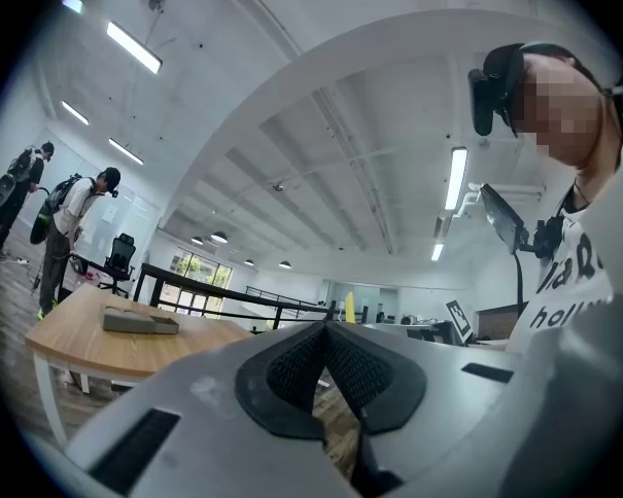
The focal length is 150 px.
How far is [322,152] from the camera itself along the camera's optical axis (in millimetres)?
2678

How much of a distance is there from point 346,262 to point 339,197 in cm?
354.3

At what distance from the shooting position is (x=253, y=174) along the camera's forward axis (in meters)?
3.70

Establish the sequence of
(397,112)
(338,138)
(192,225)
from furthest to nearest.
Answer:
(192,225)
(338,138)
(397,112)

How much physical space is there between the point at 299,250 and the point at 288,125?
6.16 metres

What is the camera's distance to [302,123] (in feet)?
7.15

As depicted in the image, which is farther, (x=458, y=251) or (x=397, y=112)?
(x=458, y=251)

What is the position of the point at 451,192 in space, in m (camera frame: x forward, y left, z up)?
(1.709, -2.045, 0.827)

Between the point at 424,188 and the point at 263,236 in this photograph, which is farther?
the point at 263,236

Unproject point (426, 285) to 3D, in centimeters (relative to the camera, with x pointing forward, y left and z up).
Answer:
(457.8, -401.9, -130.4)

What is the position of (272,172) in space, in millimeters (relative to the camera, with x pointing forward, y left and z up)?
(3657, 1006, 1940)

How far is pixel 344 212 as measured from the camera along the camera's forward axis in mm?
4415

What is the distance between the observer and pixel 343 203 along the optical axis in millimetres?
4005

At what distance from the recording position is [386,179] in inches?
105.69

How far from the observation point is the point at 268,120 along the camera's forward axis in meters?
2.21

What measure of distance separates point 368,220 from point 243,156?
12.536 feet

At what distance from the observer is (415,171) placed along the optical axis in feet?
7.46

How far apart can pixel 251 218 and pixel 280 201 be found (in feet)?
6.41

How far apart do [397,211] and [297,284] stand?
533.7cm

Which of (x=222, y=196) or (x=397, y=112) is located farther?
(x=222, y=196)

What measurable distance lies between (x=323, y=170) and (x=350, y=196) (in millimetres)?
962

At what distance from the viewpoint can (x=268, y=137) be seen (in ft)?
7.72

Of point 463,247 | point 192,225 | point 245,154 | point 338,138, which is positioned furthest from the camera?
point 192,225
